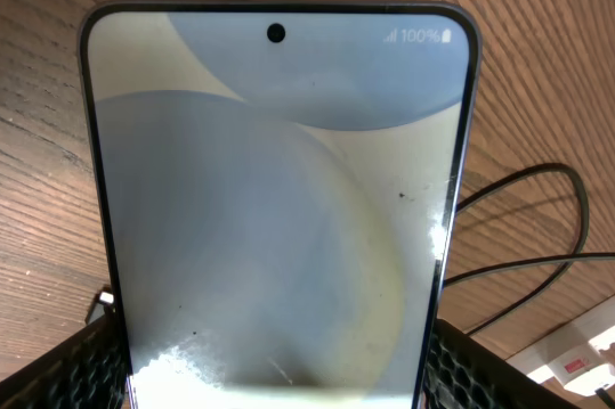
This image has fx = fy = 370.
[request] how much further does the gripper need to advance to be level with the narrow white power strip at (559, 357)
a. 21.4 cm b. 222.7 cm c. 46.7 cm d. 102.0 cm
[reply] a
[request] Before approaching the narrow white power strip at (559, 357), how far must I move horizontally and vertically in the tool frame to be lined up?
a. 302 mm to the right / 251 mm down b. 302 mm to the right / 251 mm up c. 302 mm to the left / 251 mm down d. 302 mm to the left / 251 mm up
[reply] a
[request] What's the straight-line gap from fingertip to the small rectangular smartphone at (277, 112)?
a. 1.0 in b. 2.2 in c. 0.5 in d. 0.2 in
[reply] b
